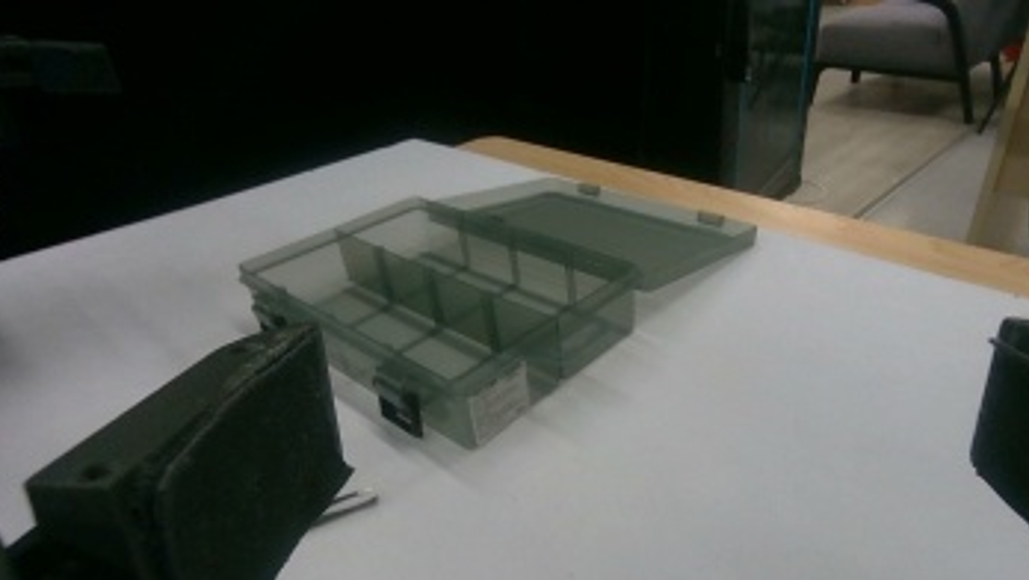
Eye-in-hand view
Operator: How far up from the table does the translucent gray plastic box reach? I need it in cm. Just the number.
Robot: 4.3
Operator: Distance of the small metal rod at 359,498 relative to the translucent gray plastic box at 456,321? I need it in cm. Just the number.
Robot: 13.0
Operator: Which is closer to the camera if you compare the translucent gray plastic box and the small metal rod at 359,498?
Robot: small metal rod
